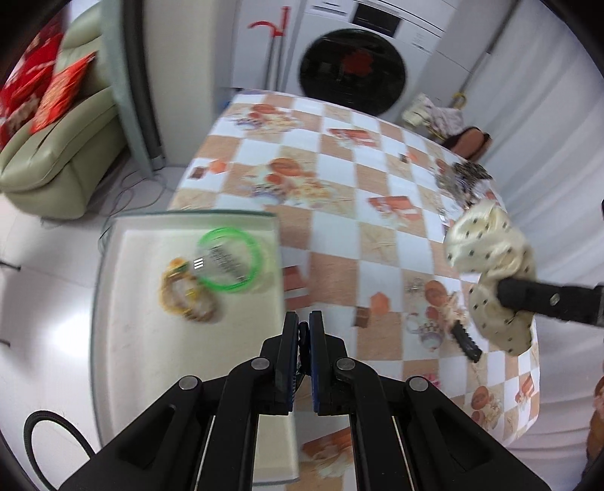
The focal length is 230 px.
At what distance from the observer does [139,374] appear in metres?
0.179

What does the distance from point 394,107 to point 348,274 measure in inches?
41.57

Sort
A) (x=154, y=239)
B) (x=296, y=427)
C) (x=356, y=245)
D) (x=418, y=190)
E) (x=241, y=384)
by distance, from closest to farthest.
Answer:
(x=241, y=384), (x=296, y=427), (x=154, y=239), (x=356, y=245), (x=418, y=190)

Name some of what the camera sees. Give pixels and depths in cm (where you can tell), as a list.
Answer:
- black comb clip (466, 342): 27.5 cm
- checkered tablecloth (340, 212): 32.9 cm
- white tray (132, 340): 19.2 cm
- washing machine (351, 72): 76.7 cm
- gold bracelet (185, 298)
- sofa (57, 151)

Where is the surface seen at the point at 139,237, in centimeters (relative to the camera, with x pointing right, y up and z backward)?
(-21.2, 2.7, -24.3)

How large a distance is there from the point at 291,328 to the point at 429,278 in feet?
0.946

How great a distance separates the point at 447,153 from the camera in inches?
19.57

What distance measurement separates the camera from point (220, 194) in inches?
11.72

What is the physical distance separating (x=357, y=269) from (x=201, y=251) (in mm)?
196

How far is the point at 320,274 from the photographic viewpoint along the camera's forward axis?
0.282 metres

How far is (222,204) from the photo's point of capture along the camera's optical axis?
293 millimetres

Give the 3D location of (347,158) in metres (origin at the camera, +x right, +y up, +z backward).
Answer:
(0.076, 0.179, -0.385)

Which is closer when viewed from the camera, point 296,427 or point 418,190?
point 296,427

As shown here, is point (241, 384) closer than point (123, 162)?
Yes

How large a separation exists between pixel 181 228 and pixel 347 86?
1.003 metres

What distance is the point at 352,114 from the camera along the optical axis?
1.483 ft

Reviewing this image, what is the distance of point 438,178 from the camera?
426mm

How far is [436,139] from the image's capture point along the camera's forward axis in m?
0.816
